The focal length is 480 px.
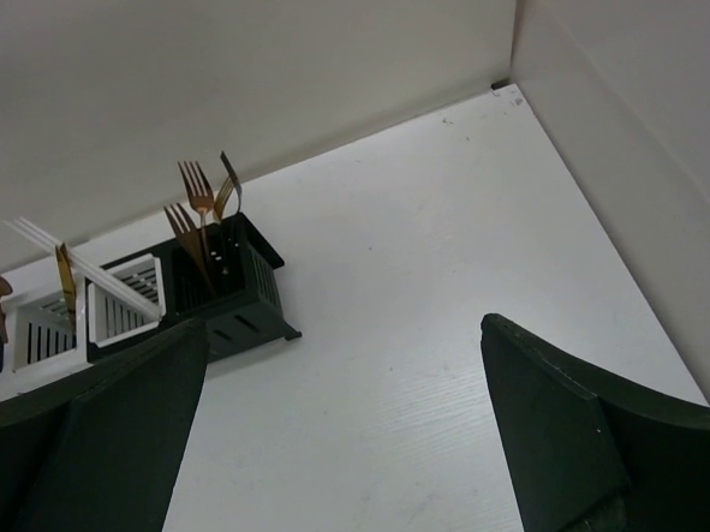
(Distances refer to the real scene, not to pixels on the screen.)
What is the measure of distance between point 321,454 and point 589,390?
0.469 metres

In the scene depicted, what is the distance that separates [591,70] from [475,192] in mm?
185

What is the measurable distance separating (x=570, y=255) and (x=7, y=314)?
24.73 inches

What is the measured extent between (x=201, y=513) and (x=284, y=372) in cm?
17.2

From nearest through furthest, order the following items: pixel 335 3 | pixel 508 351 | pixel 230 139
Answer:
pixel 508 351
pixel 335 3
pixel 230 139

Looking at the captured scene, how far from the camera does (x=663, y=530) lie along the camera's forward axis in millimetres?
63

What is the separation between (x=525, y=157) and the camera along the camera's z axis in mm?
602

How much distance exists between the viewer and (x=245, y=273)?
46.9 cm

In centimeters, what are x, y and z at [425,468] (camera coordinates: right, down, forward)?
(7.2, 20.7, 48.1)

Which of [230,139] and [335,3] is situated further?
[230,139]

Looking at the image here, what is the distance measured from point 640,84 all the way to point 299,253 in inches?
16.16

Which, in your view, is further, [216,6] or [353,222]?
[353,222]

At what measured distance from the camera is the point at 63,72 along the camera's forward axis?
0.481 meters

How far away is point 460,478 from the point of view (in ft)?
1.545

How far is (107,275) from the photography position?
0.505m

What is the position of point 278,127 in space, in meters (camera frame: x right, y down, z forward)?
(-0.102, -0.184, 0.631)

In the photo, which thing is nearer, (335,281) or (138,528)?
(138,528)

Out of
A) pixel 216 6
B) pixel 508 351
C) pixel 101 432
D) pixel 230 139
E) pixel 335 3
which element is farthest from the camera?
pixel 230 139

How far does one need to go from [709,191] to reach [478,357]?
0.260 metres

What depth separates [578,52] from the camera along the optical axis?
488 millimetres

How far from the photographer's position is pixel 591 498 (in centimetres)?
7.8

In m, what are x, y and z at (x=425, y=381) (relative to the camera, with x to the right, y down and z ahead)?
(0.077, 0.126, 0.517)

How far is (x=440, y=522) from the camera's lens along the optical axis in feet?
1.505
